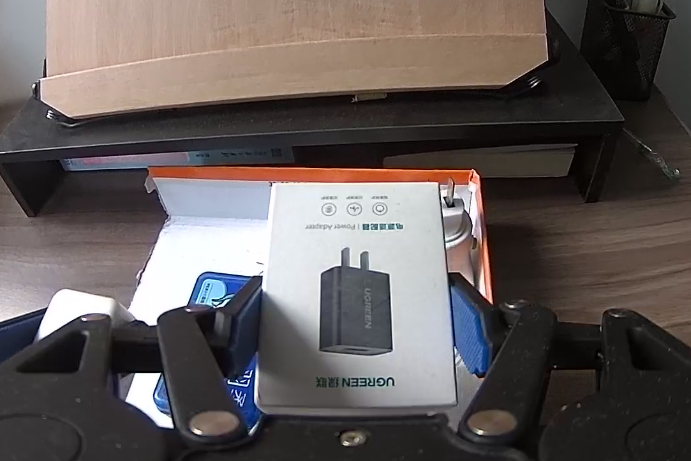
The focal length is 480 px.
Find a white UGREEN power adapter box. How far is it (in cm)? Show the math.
Pixel: (357, 292)
Endpoints: (263, 298), (448, 298)
Size in pixels = 448 - 263 = 185 px
Actual size ~ 5.0 cm
Distance from the camera = focal length * actual size / size in pixels = 480 * 5.0 / 185 = 13.0 cm
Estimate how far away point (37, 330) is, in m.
0.156
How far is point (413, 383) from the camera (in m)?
0.110
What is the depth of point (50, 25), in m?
0.323
